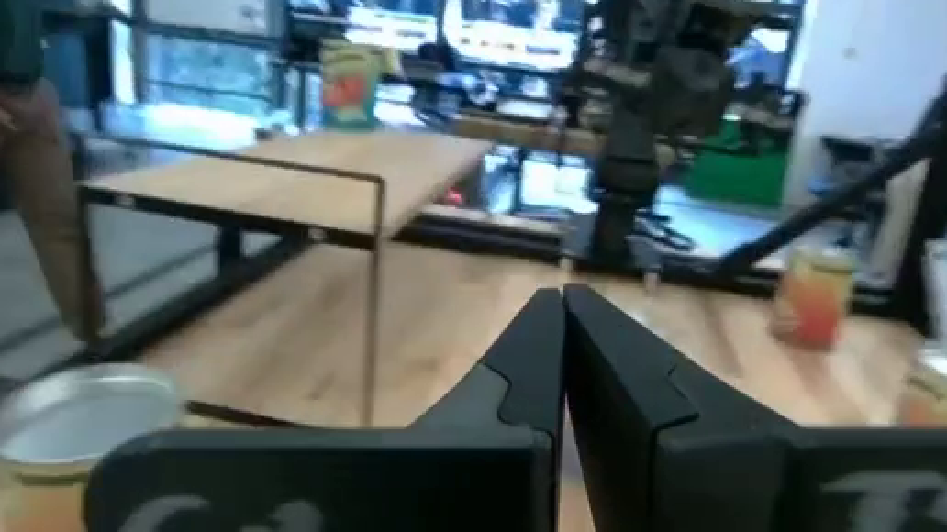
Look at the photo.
Physically, the orange can located at x=815, y=290 is about one hundred five millimetres in length.
The image puts the orange can located at x=815, y=290 at a depth of five hundred ninety-five millimetres.
